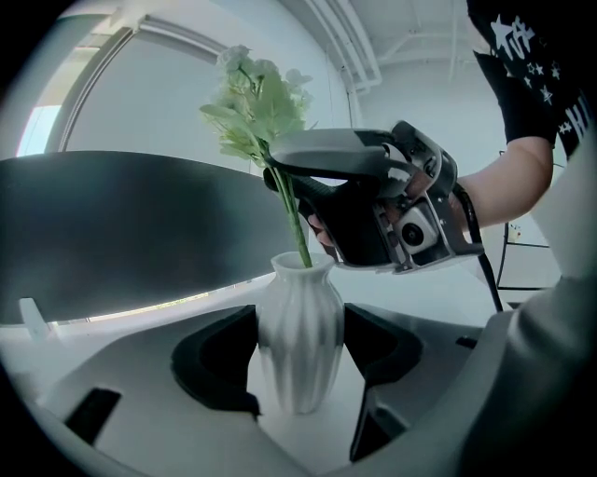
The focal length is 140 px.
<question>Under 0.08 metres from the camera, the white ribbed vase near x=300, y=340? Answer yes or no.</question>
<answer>Yes.</answer>
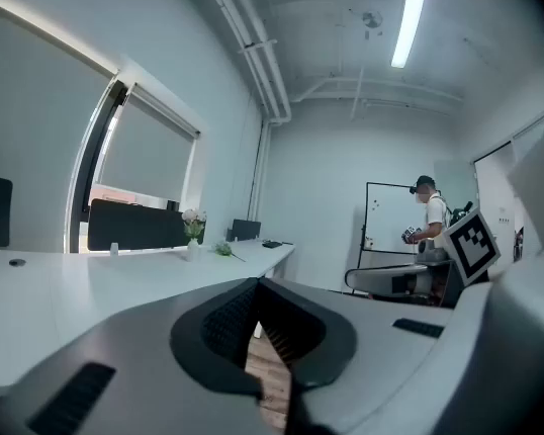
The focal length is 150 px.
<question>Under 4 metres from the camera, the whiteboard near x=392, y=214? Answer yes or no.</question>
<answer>Yes.</answer>
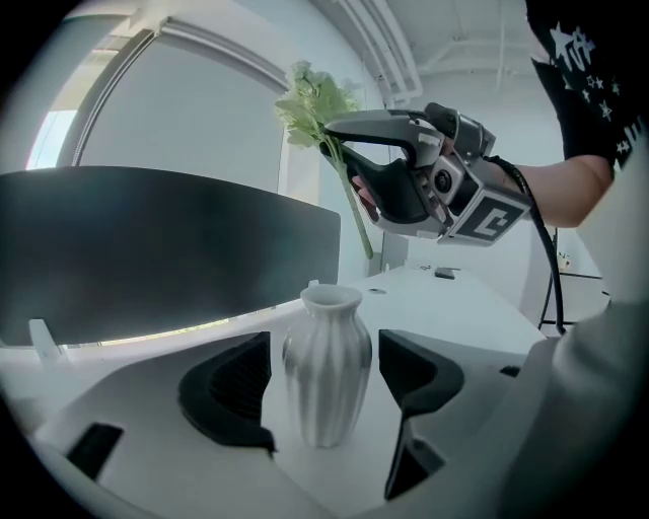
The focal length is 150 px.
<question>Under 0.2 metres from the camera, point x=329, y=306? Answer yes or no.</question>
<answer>Yes.</answer>
